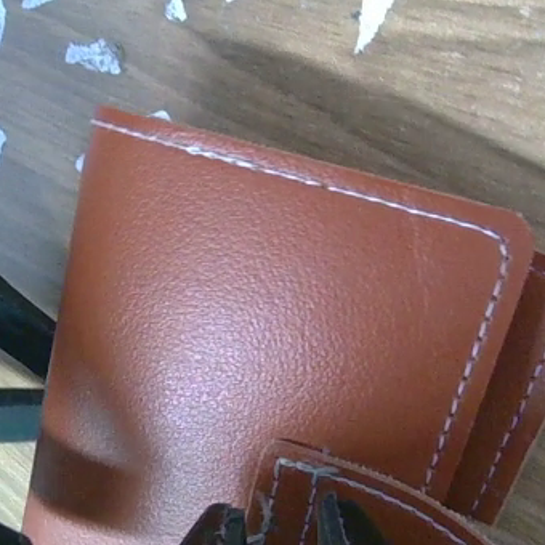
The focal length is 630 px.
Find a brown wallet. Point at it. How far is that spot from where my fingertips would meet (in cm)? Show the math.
Where the fingertips would meet: at (284, 538), depth ≈ 9.6 cm
Brown wallet: at (287, 327), depth ≈ 9.1 cm
Forward = object depth - fingertip depth = 9.1 - 9.6 = -0.5 cm
Right of the fingertips ≈ 0.0 cm
Down from the fingertips ≈ -3.2 cm
Total distance = √(forward² + right² + down²) = √((-0.5)² + 0.0² + (-3.2)²) = 3.2 cm
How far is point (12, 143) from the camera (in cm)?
16.0
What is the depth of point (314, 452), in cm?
9.2
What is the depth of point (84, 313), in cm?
10.4
